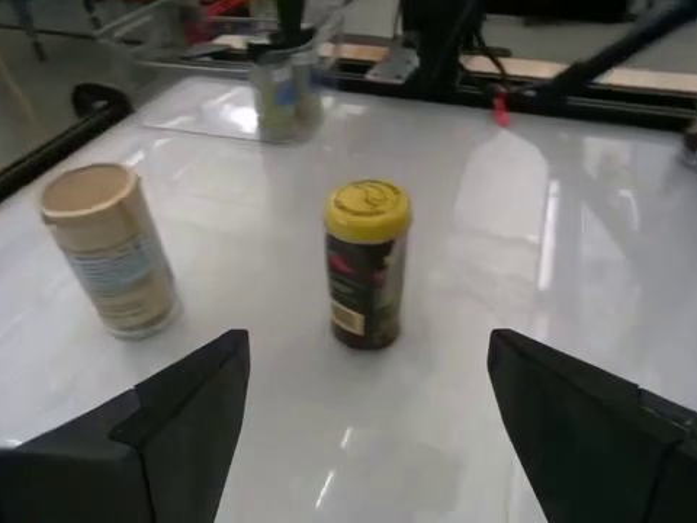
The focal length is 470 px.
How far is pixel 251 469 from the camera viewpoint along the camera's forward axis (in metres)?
0.256

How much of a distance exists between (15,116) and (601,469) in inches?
126.00

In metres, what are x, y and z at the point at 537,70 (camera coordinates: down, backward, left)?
(-0.255, -0.639, -0.253)

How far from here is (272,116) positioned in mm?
512

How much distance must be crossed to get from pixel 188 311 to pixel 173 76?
0.458 m

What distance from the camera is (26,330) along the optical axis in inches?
13.09

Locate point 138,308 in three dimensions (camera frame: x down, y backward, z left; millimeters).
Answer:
(32, -312, 143)

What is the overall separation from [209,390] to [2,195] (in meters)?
0.517

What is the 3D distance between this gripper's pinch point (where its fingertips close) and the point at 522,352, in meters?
0.033

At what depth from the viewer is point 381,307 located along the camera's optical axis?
0.945 feet

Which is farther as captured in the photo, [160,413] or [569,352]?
[569,352]

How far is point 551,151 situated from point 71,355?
48.4 cm

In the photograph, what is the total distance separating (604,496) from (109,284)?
28.9 centimetres

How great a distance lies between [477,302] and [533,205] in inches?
5.54

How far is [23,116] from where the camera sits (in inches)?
98.83

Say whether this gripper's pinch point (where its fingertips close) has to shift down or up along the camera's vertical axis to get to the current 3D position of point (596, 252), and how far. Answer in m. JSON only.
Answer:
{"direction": "up", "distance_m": 0.028}

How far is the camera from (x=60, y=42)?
333.3 centimetres

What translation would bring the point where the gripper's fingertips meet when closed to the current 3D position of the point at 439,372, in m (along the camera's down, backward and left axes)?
(0.051, -0.192, -0.052)

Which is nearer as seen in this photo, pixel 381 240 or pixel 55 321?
pixel 381 240

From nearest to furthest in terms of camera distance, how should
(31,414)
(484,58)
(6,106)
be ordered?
(31,414)
(484,58)
(6,106)

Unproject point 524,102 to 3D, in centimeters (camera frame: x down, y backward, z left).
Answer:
(-18.8, -56.6, -20.8)

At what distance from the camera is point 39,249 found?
1.321 ft

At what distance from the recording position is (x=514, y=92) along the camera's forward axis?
1.857 feet

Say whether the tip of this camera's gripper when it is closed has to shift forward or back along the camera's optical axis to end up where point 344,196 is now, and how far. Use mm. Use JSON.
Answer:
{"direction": "forward", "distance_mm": 148}

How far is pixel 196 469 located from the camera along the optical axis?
2.93 inches

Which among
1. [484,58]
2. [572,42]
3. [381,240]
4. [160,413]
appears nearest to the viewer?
[160,413]

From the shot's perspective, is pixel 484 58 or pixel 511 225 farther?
pixel 484 58
